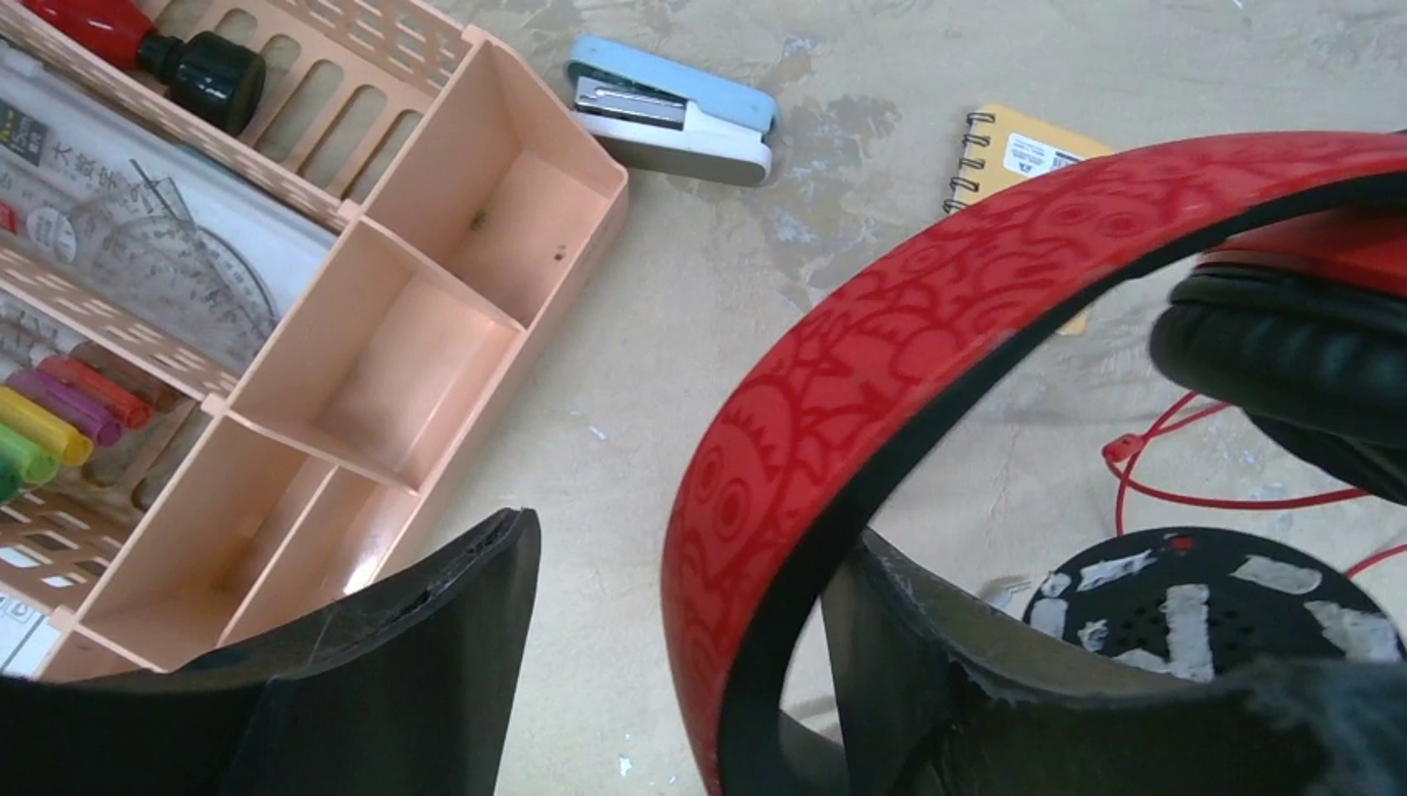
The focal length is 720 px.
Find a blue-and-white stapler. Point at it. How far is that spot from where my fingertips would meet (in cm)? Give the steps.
Where the fingertips would meet: at (676, 525), depth ≈ 14.8 cm
Blue-and-white stapler: at (681, 123), depth ≈ 33.5 cm
Forward = object depth − fingertip depth = 33.5 − 14.8 = 18.7 cm
Right of the fingertips ≈ -0.8 cm
Down from the fingertips ≈ -15.7 cm
Total distance = √(forward² + right² + down²) = √(18.7² + (-0.8)² + (-15.7)²) = 24.4 cm
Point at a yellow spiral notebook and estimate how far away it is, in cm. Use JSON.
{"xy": [1017, 148], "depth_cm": 36.3}
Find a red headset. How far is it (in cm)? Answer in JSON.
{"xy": [1281, 324], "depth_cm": 11.2}
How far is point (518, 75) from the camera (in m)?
0.27
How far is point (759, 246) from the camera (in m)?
0.36
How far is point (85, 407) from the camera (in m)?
0.27
